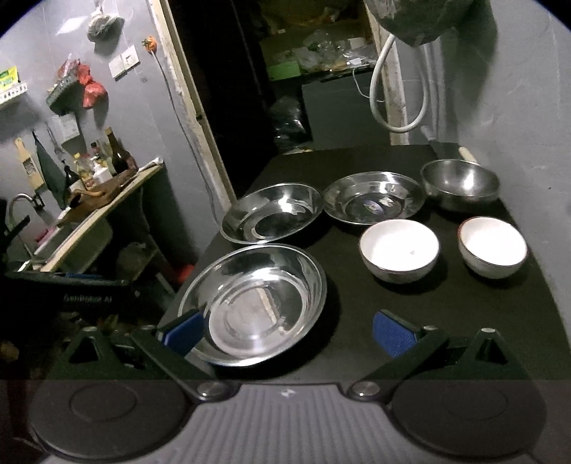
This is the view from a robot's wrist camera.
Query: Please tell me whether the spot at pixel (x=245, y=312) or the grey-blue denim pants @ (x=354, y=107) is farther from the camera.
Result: This photo doesn't show any grey-blue denim pants.
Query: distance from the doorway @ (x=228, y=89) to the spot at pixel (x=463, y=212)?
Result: About 49.6 in
